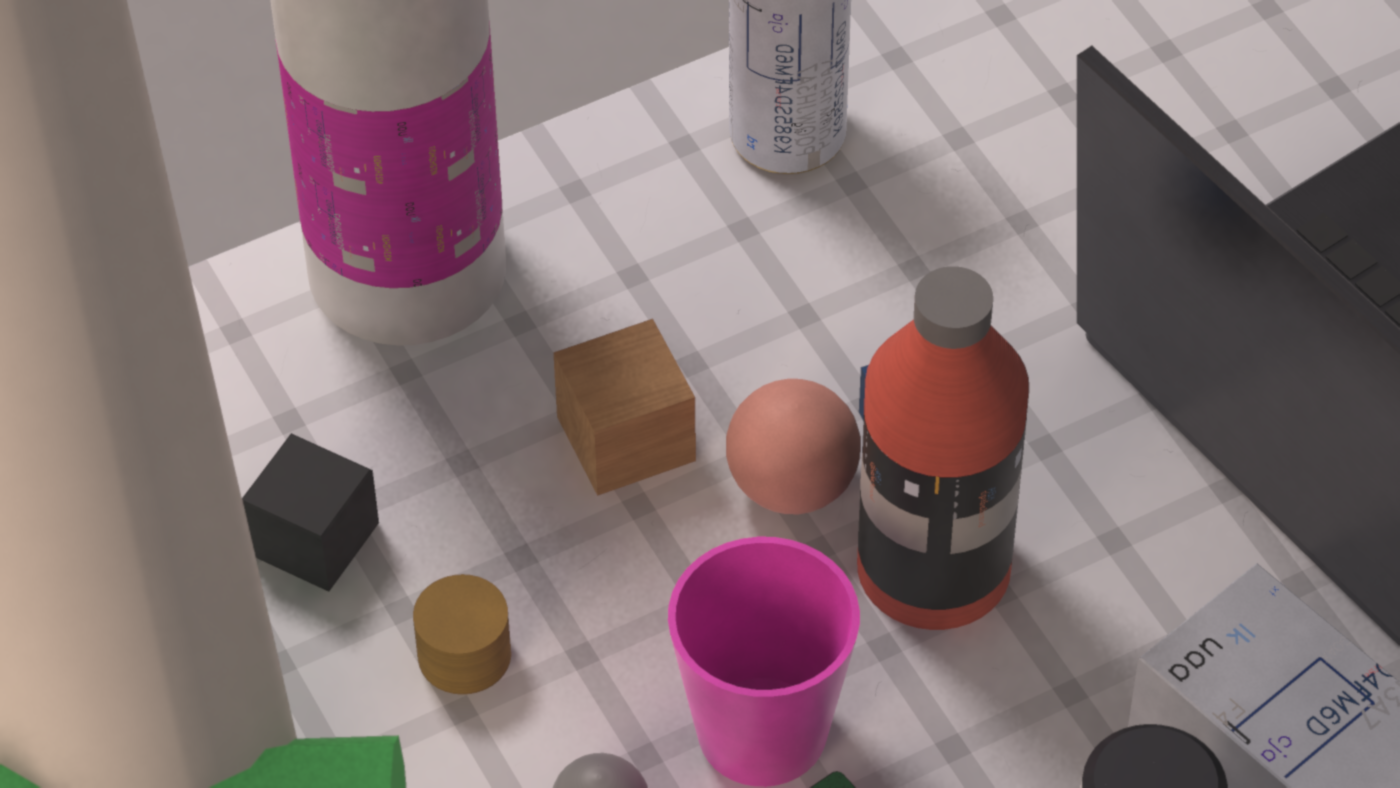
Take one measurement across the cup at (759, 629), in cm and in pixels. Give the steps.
Actual span: about 10.0 cm
Endpoints: (718, 771), (786, 539)
Span in the image = sqrt((786 - 718)^2 + (771 - 539)^2) = 242 px
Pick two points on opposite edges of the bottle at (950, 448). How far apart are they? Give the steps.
Actual span: about 6.3 cm
Endpoints: (863, 440), (1022, 455)
Span in the image = sqrt((1022 - 863)^2 + (455 - 440)^2) = 160 px
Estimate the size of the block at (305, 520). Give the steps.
Actual span: about 5.4 cm
Endpoints: (283, 569), (336, 454)
Span in the image = sqrt((336 - 283)^2 + (569 - 454)^2) = 127 px
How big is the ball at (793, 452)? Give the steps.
Actual span: about 5.6 cm
Endpoints: (793, 379), (793, 513)
Span in the image = 513 - 379 = 134 px
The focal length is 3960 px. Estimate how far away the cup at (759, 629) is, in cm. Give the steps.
Depth = focal length * actual span / span in the image = 3960 * 10.0 / 242 = 163.6 cm
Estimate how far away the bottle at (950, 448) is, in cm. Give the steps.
Depth = focal length * actual span / span in the image = 3960 * 6.3 / 160 = 155.9 cm
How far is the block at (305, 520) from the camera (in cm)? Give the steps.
Depth = focal length * actual span / span in the image = 3960 * 5.4 / 127 = 168.4 cm
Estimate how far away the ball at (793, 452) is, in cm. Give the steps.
Depth = focal length * actual span / span in the image = 3960 * 5.6 / 134 = 165.5 cm
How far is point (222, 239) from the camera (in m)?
2.942
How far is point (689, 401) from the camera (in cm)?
165.1
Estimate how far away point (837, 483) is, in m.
1.640
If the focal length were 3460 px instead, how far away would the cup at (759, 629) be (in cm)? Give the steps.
Depth = focal length * actual span / span in the image = 3460 * 10.0 / 242 = 143.0 cm
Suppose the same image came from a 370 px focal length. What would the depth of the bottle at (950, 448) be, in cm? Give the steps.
Depth = focal length * actual span / span in the image = 370 * 6.3 / 160 = 14.6 cm
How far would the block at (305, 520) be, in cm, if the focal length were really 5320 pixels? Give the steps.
Depth = focal length * actual span / span in the image = 5320 * 5.4 / 127 = 226.2 cm
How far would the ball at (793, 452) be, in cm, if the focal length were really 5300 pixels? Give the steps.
Depth = focal length * actual span / span in the image = 5300 * 5.6 / 134 = 221.5 cm
